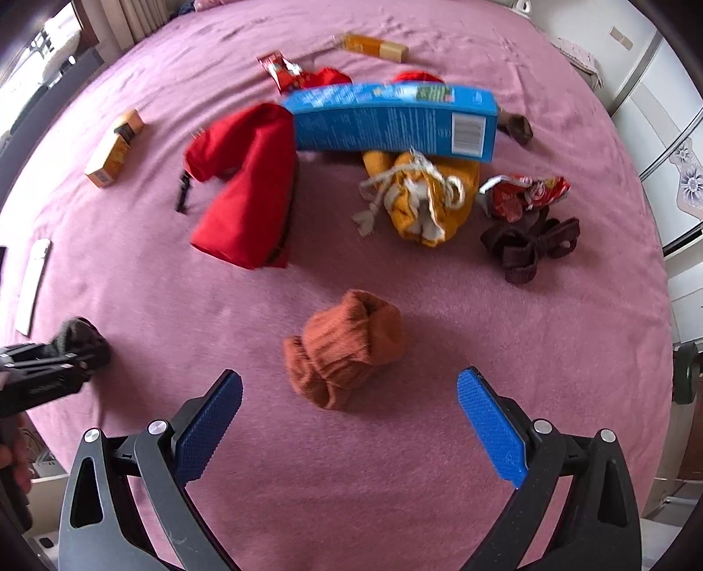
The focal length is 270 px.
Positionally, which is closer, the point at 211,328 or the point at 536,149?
the point at 211,328

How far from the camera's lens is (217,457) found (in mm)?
153

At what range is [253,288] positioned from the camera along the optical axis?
0.616 ft

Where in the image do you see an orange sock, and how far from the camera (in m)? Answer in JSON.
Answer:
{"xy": [345, 352], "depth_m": 0.132}

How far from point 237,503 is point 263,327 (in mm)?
138

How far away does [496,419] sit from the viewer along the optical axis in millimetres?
75

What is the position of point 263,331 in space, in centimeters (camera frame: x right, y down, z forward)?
(-5.9, 2.5, 18.0)

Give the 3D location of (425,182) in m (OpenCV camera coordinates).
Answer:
(0.048, -0.072, 0.156)

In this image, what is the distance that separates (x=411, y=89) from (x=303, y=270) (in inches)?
6.32

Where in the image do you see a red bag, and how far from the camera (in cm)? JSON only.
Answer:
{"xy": [248, 185], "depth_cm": 13.8}

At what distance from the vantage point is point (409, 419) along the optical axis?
0.161 meters

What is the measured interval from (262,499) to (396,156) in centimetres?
27.9

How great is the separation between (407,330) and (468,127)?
0.147 m

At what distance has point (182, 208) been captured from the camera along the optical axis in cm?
20.7

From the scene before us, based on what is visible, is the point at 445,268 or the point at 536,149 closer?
the point at 445,268

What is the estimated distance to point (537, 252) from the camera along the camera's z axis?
0.589ft

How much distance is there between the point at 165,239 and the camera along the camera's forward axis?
0.658 feet

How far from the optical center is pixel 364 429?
16.0cm

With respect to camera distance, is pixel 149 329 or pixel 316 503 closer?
pixel 316 503
